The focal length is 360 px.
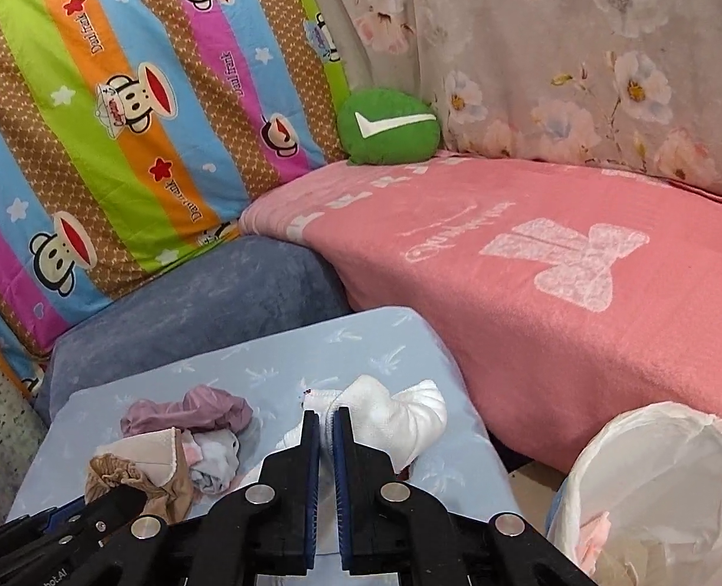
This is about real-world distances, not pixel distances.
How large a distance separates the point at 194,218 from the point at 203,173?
13.7 cm

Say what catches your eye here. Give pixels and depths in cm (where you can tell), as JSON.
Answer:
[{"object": "lined bin", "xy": [679, 440]}, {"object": "blue sheet", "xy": [384, 352], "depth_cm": 45.1}]

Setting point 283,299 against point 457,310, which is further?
point 283,299

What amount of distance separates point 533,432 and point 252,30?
4.071 ft

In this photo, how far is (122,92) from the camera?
0.705 metres

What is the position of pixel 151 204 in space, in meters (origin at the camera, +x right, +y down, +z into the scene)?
(-0.564, -0.260, 0.868)

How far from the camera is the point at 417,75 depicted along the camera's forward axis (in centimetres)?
110.6

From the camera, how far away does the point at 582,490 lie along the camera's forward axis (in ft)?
0.740

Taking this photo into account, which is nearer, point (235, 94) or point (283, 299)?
point (283, 299)

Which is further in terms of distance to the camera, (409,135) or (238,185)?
(409,135)

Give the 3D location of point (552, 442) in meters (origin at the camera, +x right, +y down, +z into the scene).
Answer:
(0.257, 0.187, 0.405)

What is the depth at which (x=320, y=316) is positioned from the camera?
85.6cm

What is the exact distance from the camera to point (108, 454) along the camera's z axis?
141 millimetres

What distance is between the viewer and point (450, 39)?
35.01 inches

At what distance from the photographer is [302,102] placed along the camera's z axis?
1.096 metres

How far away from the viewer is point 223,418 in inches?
12.92

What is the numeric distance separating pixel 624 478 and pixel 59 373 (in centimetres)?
102.5

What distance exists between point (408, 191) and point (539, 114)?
18.55 inches
